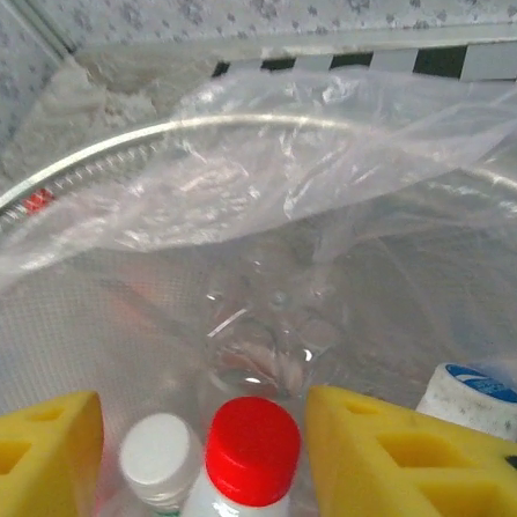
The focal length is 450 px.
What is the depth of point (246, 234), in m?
0.126
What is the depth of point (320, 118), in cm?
11.0
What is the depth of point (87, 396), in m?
0.086
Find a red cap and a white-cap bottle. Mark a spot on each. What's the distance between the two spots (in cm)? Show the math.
Red cap: pixel (252, 450), depth ≈ 13.9 cm
White-cap bottle: pixel (464, 396), depth ≈ 15.4 cm
Offset across the image ≈ 7.6 cm
Depth offset = 15.4 − 13.9 = 1.5 cm
Distance = √(offset across the image² + depth offset²) = √(7.6² + 1.5²) = 7.7 cm
